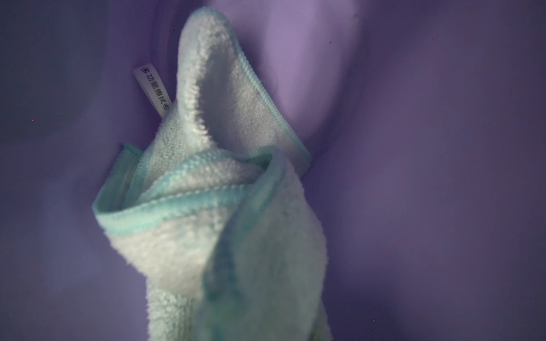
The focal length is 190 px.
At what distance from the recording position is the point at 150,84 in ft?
0.444

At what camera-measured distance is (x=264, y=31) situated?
0.147 m

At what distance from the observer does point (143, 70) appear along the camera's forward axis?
0.131 metres

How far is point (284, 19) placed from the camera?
5.80 inches

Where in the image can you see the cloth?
(206, 236)

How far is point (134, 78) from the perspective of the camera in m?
0.127
